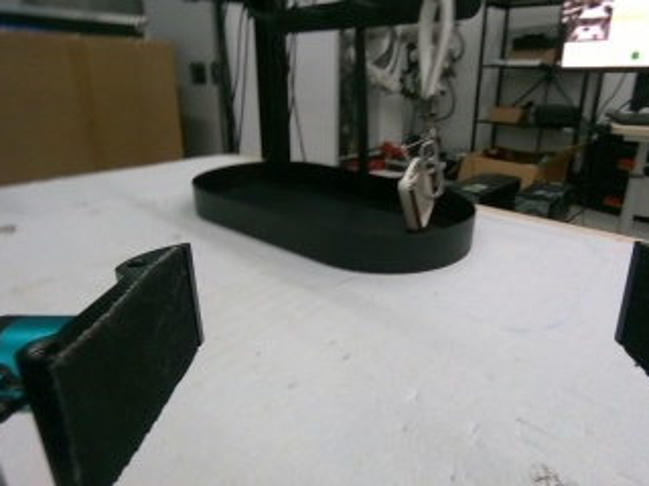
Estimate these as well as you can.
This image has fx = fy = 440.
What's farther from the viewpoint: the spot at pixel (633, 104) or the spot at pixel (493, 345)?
the spot at pixel (633, 104)
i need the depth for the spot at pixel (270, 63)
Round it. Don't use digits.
one hundred thirty-six centimetres
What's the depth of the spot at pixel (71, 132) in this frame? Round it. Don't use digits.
one hundred sixty-two centimetres
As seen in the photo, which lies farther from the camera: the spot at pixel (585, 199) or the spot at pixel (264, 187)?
the spot at pixel (585, 199)
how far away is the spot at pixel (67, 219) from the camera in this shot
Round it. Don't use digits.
forty-three centimetres
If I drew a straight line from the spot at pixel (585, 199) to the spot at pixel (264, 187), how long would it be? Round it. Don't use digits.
two hundred sixty-two centimetres
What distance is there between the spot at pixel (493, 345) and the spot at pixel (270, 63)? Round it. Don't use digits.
one hundred thirty-one centimetres
